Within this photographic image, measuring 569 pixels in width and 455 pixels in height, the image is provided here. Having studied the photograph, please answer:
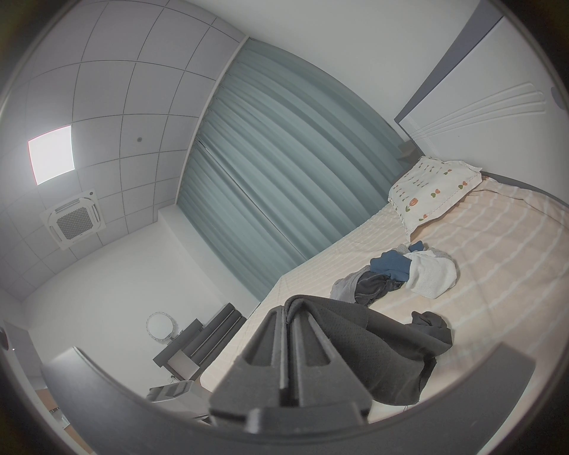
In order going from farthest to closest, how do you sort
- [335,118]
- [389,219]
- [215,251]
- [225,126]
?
[215,251] > [225,126] > [335,118] > [389,219]

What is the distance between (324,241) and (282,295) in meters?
0.832

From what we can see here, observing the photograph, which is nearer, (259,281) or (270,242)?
(270,242)

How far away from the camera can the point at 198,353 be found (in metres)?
1.771

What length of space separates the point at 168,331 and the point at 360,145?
3.758m

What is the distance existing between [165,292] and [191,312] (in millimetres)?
605

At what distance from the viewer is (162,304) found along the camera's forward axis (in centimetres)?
211.4

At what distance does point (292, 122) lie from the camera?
143.3cm

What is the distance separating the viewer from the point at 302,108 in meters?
1.333

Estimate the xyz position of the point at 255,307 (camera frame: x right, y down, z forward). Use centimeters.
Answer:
(-56.1, 160.3, 284.3)

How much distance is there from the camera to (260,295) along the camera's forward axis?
2.873 m

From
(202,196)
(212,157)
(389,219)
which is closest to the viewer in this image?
(389,219)

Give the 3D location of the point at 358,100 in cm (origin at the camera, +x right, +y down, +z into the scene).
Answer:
(70.0, -119.2, 109.6)

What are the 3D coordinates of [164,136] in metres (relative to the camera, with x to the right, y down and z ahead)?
(-1.673, -1.288, 1.615)

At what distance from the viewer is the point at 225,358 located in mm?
906

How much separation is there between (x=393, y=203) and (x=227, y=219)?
7.392 feet

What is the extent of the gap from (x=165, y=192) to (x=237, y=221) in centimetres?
167.6

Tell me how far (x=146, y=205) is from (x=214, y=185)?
1496mm

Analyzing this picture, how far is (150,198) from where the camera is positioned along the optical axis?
2.241 metres

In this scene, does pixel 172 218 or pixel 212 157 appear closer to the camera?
pixel 212 157

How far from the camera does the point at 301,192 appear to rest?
170.1 centimetres

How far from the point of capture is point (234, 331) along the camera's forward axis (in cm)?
233.8

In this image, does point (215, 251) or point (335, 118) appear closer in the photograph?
point (335, 118)
